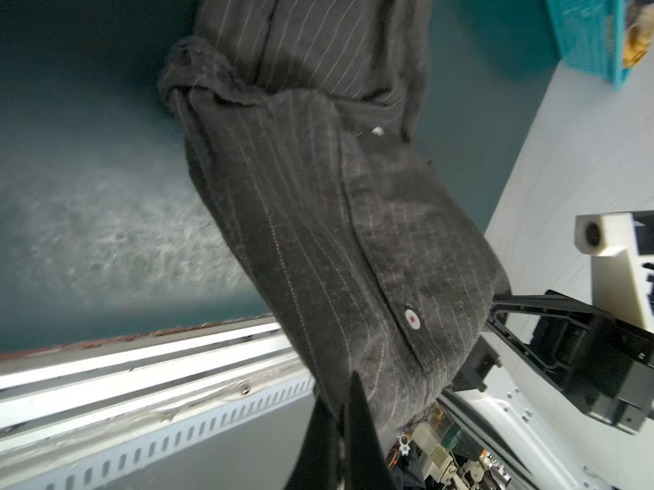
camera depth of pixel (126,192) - 17.0cm
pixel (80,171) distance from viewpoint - 15.4cm
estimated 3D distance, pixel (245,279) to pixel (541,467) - 43.0cm
